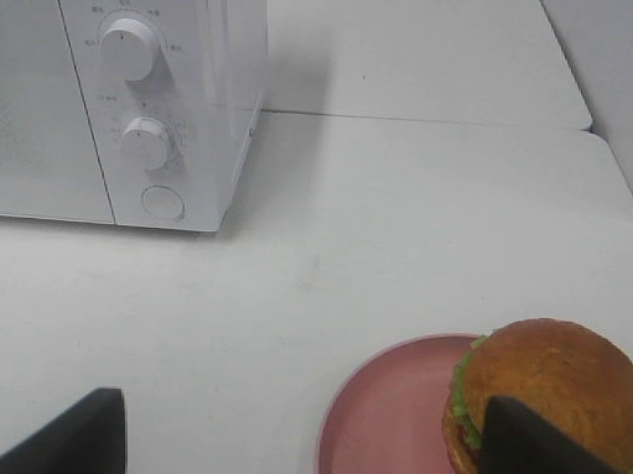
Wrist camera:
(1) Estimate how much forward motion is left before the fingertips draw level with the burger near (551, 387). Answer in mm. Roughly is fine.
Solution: 171 mm
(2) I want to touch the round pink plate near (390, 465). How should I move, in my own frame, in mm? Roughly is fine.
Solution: right 56 mm, down 184 mm and forward 225 mm
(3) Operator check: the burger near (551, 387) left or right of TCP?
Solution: right
